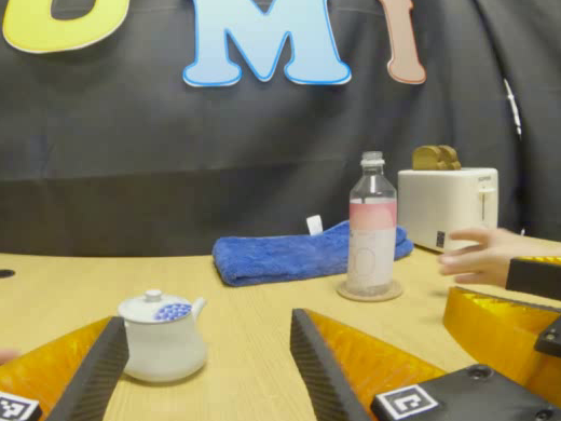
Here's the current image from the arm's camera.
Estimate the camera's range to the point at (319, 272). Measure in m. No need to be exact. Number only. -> 0.55
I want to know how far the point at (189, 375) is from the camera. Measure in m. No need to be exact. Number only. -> 0.26
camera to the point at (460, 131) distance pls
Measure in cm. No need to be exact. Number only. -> 83
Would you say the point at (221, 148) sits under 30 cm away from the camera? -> No
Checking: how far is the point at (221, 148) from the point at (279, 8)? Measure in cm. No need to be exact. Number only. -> 40
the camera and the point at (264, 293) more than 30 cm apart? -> Yes
